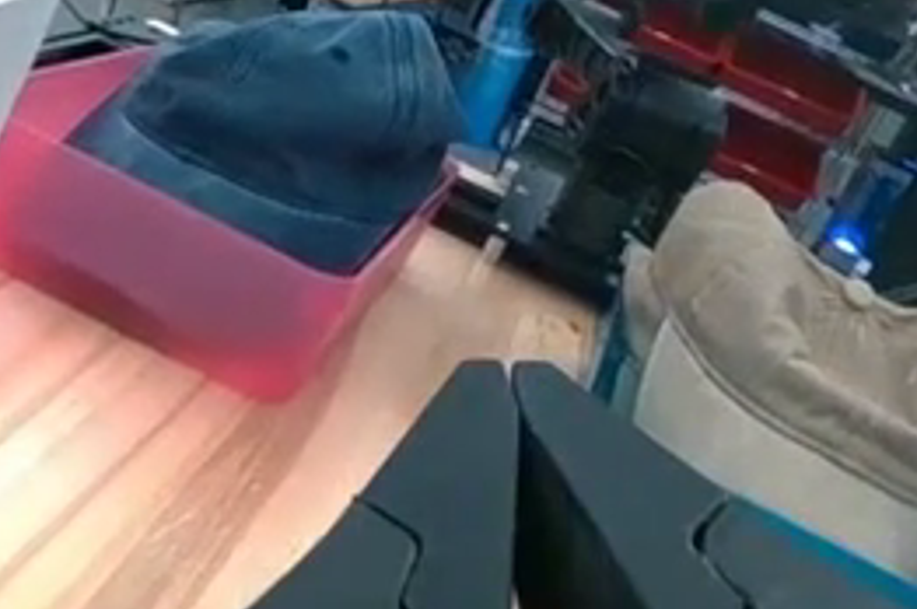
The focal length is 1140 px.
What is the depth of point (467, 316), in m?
0.67
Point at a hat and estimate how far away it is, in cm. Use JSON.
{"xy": [285, 120], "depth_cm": 52.4}
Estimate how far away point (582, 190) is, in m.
0.76
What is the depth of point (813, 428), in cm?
47.2
